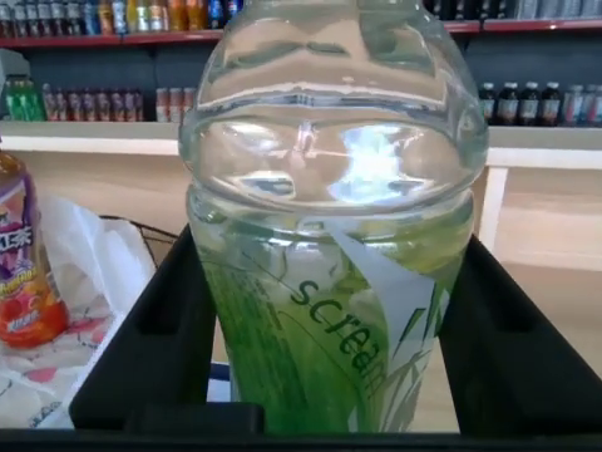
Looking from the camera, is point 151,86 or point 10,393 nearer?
point 10,393

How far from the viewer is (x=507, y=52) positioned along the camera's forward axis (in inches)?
67.88

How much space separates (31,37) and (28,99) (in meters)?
0.278

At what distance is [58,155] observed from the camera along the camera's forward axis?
0.639m

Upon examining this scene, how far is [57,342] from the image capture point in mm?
414

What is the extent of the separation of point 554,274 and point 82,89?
2023mm

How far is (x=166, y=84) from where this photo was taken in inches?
79.28

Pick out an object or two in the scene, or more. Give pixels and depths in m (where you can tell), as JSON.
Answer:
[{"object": "green bottle", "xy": [330, 188]}, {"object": "bagged tea bottle", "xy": [5, 251], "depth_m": 0.365}]

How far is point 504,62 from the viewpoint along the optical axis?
5.711 feet

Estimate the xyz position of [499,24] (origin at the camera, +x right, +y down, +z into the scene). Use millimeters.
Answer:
(774, -786, 1613)

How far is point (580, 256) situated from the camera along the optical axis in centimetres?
52.1

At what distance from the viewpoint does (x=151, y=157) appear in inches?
24.18

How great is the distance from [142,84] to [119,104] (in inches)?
7.93

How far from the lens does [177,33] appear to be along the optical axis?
1.780 m

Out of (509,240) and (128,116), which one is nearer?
(509,240)

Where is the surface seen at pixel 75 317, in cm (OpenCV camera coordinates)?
(-24.8, 10.0, 44.5)
